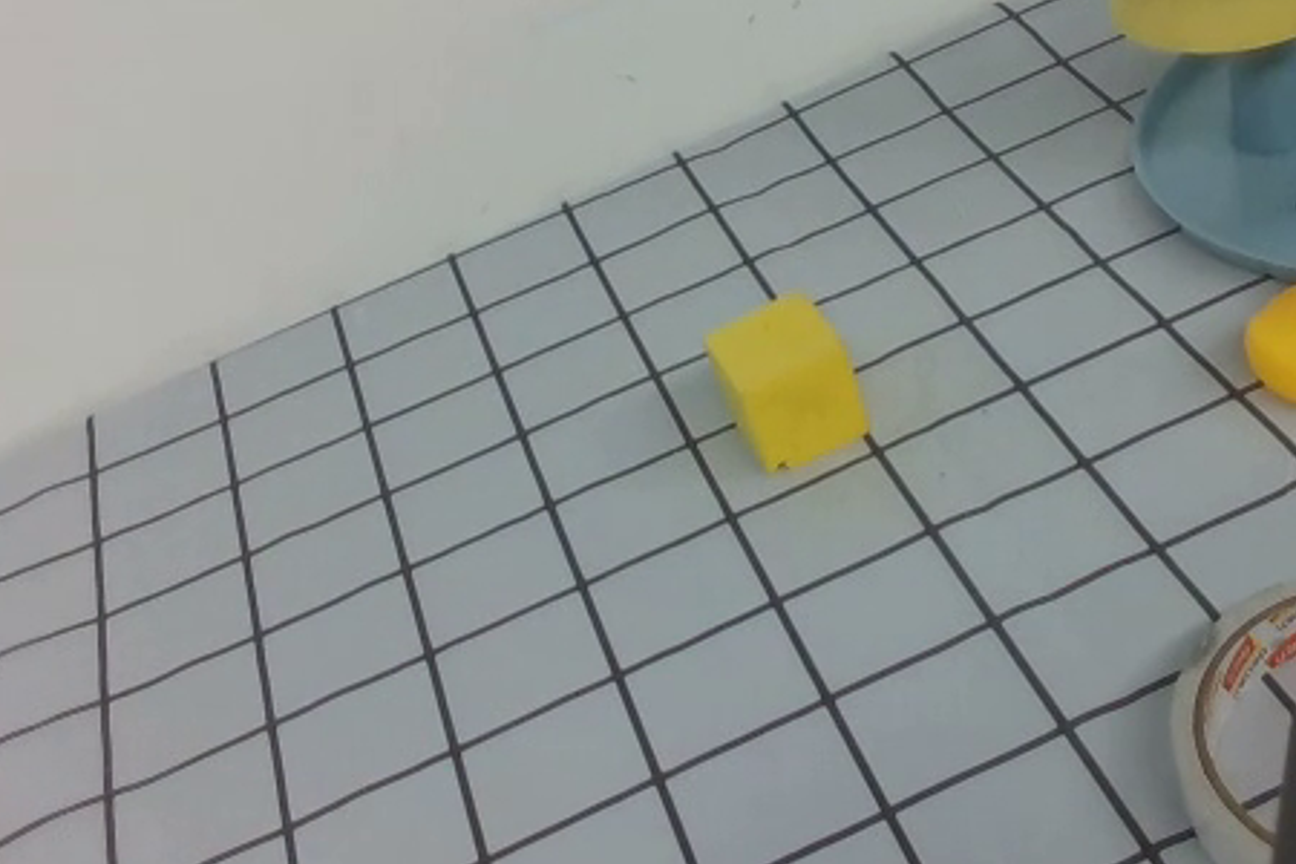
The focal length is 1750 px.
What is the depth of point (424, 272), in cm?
68.1
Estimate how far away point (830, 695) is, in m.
0.46
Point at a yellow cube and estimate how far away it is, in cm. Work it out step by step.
Location: (784, 370)
Endpoints: (754, 313), (825, 455)
Span in the image = sqrt((825 - 754)^2 + (455 - 313)^2) = 159 px
Real span ≈ 4.8 cm
Distance from the camera = focal length * real span / span in the image = 1750 * 4.8 / 159 = 52.8 cm
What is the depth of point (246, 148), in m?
0.64
